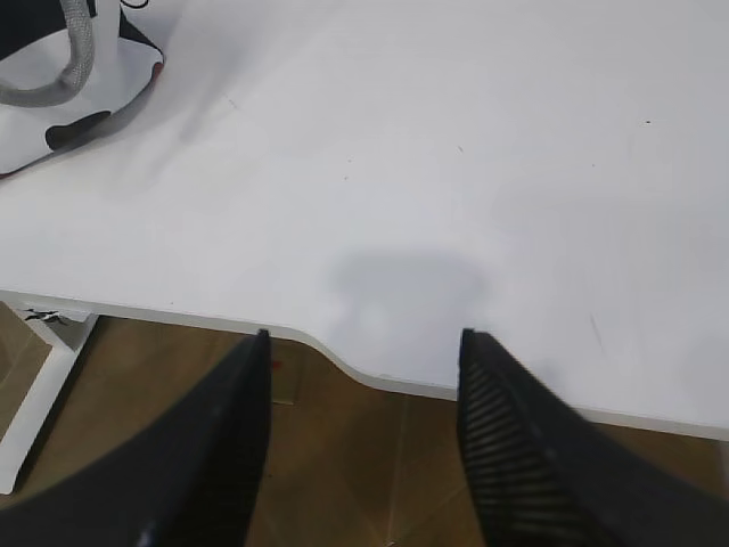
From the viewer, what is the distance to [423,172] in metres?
0.433

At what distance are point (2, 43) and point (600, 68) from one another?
1.532 feet

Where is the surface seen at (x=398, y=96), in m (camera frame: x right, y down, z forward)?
(0.027, -0.136, 0.487)

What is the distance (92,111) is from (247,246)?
169mm

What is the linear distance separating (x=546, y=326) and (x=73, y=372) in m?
1.208

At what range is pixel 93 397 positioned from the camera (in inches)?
48.22

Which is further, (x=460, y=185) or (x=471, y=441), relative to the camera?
(x=460, y=185)

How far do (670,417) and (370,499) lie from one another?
87.2 centimetres

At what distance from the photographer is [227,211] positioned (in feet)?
1.370

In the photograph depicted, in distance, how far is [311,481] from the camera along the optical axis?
1104mm

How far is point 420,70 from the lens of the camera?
0.507 meters

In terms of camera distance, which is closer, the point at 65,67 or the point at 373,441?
the point at 65,67

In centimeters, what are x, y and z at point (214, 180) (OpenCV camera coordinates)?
(-11.9, -5.6, 43.6)

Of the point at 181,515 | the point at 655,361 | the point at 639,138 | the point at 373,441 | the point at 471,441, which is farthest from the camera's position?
the point at 373,441

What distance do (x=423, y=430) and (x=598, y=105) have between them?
846 mm

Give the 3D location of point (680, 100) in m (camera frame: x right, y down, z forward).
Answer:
(0.260, -0.126, 0.468)

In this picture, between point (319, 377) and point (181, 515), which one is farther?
point (319, 377)

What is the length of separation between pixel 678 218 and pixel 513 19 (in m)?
0.262

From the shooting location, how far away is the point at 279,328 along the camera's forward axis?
1.190 ft

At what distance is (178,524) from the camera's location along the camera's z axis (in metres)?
0.065

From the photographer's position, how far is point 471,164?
1.431 ft

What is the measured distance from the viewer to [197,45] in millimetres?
543

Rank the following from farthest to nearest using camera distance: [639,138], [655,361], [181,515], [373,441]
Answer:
[373,441], [639,138], [655,361], [181,515]
